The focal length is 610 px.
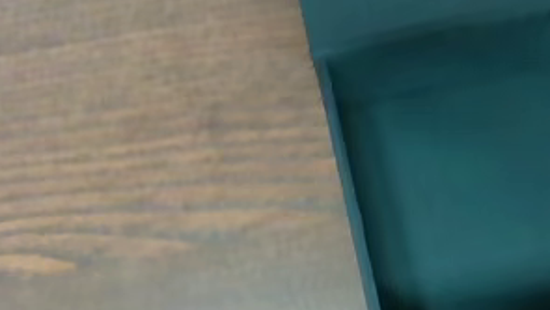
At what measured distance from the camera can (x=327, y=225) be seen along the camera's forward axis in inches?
14.13

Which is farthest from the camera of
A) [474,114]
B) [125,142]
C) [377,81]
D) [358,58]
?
[125,142]

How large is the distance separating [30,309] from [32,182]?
0.253 feet

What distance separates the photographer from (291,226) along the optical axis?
0.362 metres

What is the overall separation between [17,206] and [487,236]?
0.286 meters

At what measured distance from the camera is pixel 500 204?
13.59 inches

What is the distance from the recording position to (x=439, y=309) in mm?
339

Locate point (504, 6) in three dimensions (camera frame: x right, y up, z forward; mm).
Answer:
(113, 73, 291)

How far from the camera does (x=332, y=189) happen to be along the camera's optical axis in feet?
1.190

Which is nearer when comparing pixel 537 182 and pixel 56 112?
pixel 537 182

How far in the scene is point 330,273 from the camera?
353mm

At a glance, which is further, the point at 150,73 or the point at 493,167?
the point at 150,73

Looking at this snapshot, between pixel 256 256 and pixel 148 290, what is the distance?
6.7 cm

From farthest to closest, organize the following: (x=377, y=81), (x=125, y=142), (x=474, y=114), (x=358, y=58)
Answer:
(x=125, y=142) → (x=474, y=114) → (x=377, y=81) → (x=358, y=58)

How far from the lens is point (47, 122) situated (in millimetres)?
399

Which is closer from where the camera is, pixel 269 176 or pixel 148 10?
pixel 269 176

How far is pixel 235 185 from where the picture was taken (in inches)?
14.65

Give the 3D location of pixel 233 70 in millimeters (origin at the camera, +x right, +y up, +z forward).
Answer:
(-24, 52, 388)

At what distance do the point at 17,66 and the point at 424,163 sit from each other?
0.264 metres

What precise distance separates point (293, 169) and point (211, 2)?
12.0 centimetres

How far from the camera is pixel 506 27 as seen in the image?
0.294 metres

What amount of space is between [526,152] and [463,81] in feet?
0.187

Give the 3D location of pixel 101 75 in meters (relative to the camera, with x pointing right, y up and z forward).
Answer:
(-0.107, 0.049, 0.400)
